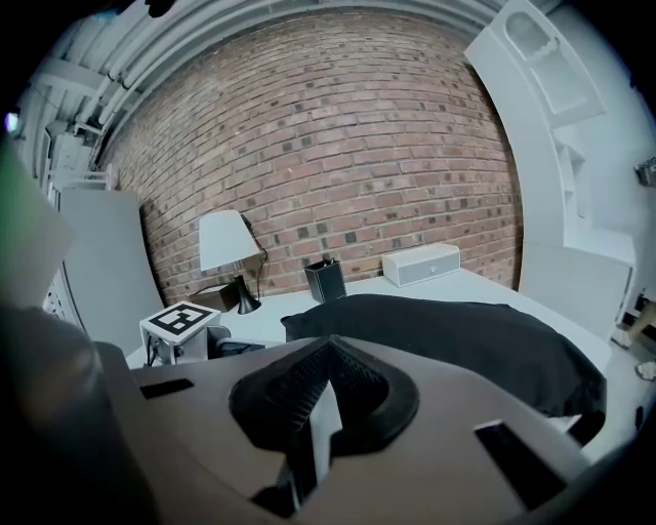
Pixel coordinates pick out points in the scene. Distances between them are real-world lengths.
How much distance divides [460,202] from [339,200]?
1.773ft

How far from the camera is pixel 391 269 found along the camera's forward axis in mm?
504

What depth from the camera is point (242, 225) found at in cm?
49.0

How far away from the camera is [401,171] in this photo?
0.532 meters

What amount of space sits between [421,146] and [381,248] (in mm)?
472

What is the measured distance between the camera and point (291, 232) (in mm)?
601

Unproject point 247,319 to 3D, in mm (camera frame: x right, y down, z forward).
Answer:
(-280, 200, 473)

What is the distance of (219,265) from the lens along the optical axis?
409 mm

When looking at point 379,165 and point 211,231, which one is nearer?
point 211,231

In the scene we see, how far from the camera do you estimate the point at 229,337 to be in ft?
0.447

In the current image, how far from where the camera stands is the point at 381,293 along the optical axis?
0.458m

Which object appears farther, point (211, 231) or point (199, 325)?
point (211, 231)

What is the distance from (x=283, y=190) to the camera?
566 mm

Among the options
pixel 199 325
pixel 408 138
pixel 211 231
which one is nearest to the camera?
pixel 199 325

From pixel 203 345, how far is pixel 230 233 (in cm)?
41.9

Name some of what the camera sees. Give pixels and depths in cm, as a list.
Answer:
- brick wall (339, 133): 50.9 cm

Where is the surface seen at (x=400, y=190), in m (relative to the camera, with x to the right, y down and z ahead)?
(0.277, -0.276, 0.548)

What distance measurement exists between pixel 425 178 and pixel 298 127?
0.556m
